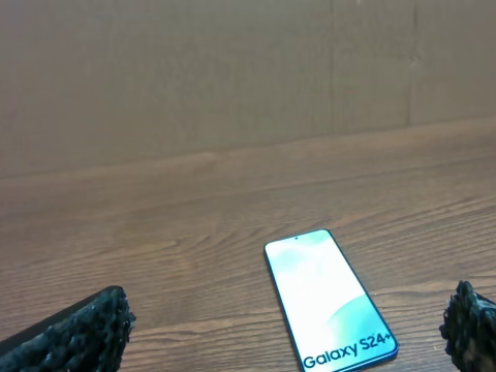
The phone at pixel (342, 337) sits 18.7 centimetres from the gripper's fingertips.
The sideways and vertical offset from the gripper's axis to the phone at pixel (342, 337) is 3.8 centimetres to the right and 14.6 centimetres down.
